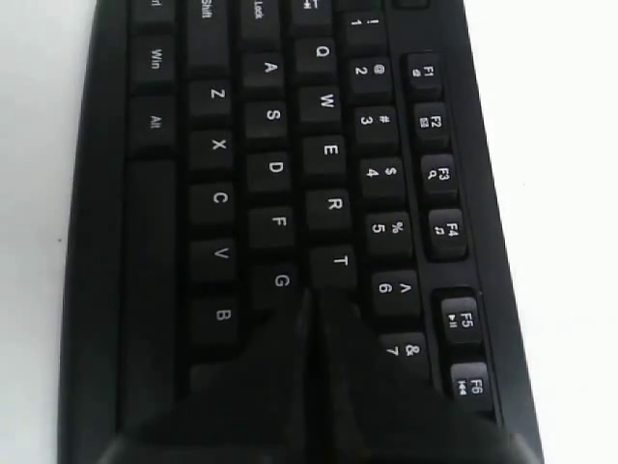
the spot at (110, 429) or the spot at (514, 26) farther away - the spot at (514, 26)
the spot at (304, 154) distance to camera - 159 millimeters
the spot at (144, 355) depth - 145 millimeters
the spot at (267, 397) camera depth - 66 millimeters
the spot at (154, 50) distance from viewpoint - 170 millimeters
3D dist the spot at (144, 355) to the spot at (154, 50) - 104 millimeters
